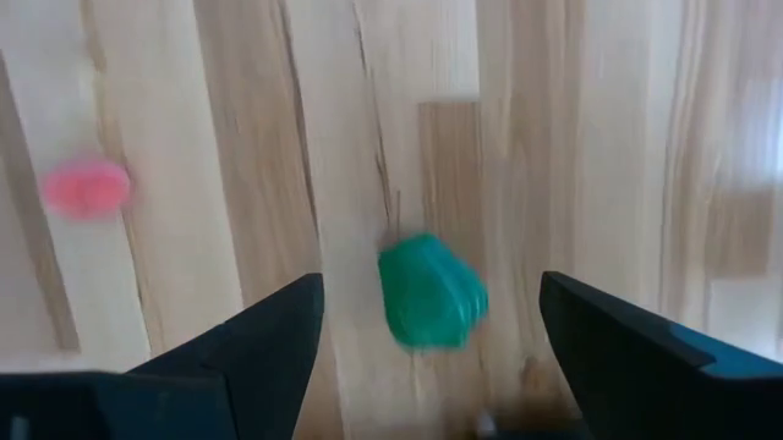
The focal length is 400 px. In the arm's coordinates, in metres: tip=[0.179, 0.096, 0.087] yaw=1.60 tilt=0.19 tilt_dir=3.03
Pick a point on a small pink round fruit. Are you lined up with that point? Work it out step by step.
Small pink round fruit: at (88, 183)
Spot straight below the gripper: (414, 223)
Gap right in the image ≈ -0.148 m
Gap up in the image ≈ 0.022 m
Image right, in the arm's axes = (cos(yaw), sin(yaw)) = (cos(1.60), sin(1.60)) = (-0.029, 1.000)
Image up, in the arm's axes = (-sin(yaw), cos(yaw)) = (-1.000, -0.029)
Move = gap right × image right + gap up × image up = -0.148 × (-0.029, 1.000) + 0.022 × (-1.000, -0.029) = (-0.018, -0.149) m
Target = tip + move = (0.179, 0.096) + (-0.018, -0.149) = (0.161, -0.053) m
Length of the move = √((-0.018)² + (-0.149)²) = 0.150 m
Lined up (within 0.02 m)? 0.150 ≥ 0.02, so no
